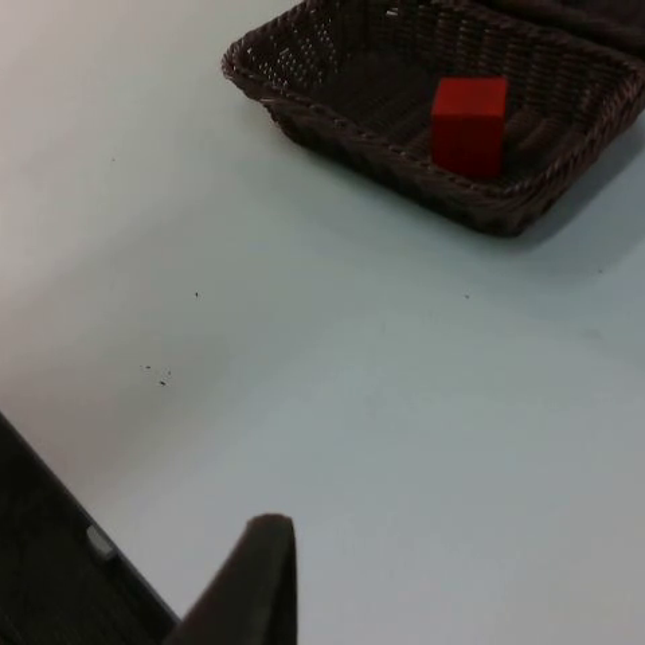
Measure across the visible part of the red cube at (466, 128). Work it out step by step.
Actual size ≈ 4.8 cm
Edge pixels: (432, 128), (503, 128)
Size in pixels = 503 - 432 = 71 px
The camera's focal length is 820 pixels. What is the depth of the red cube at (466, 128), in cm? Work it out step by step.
Distance = focal length · actual size / size in pixels = 820 · 4.8 / 71 = 55.4 cm
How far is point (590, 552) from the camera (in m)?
0.41
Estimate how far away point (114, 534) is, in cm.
43.8
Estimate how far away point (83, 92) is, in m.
0.73
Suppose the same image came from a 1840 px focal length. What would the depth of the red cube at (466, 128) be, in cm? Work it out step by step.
Distance = focal length · actual size / size in pixels = 1840 · 4.8 / 71 = 124.4 cm
